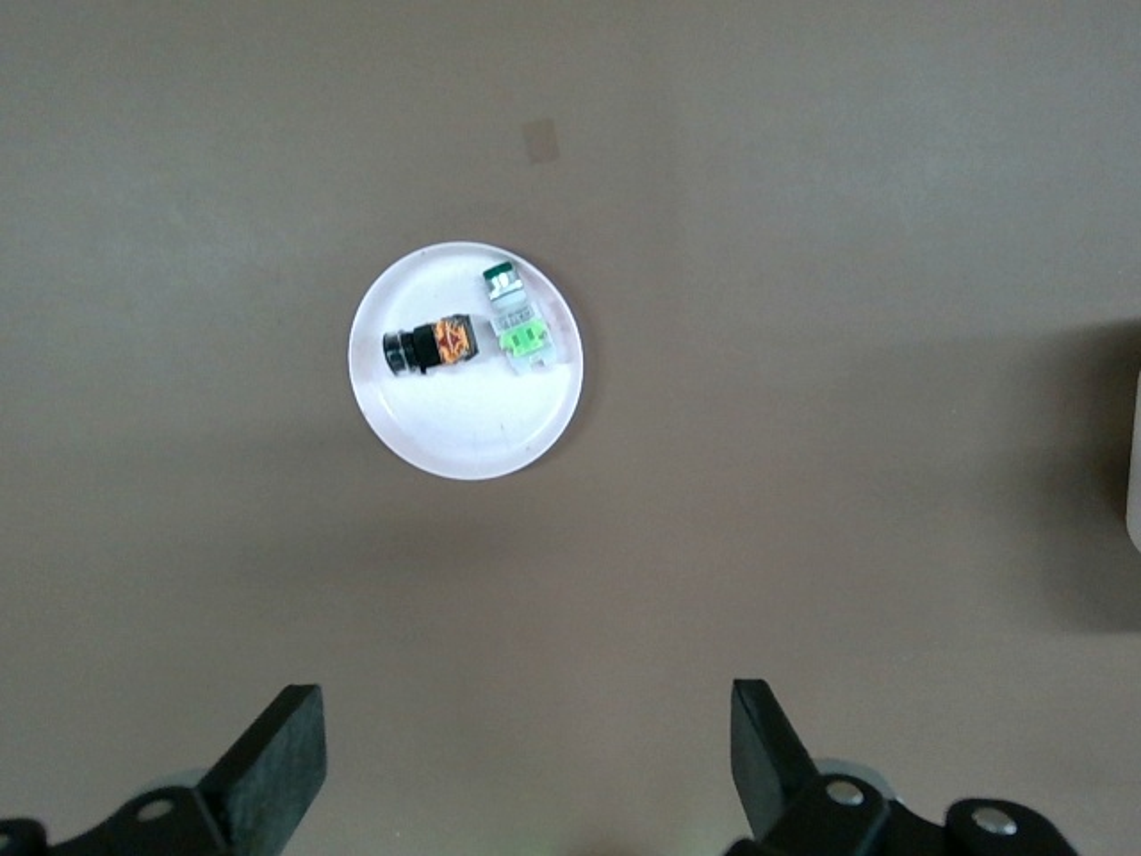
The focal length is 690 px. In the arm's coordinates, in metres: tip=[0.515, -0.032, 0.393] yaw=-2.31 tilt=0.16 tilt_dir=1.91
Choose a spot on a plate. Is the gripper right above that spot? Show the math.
Plate: at (466, 419)
Going straight down, the gripper lands at: (601, 397)
Error right in the picture ~ -0.110 m
Error up in the picture ~ -0.017 m
Picture right, in the arm's axes = (cos(yaw), sin(yaw)) = (cos(-2.31), sin(-2.31)) = (-0.674, -0.739)
Picture up, in the arm's axes = (-sin(yaw), cos(yaw)) = (0.739, -0.674)
Move = error right * picture right + error up * picture up = -0.110 * (-0.674, -0.739) + (-0.017) * (0.739, -0.674) = (0.062, 0.093) m
Goal = tip + move = (0.515, -0.032) + (0.062, 0.093) = (0.577, 0.061) m
Distance to move = sqrt(0.062**2 + 0.093**2) = 0.112 m
Lined up (within 0.02 m)? 0.112 >= 0.02, so no
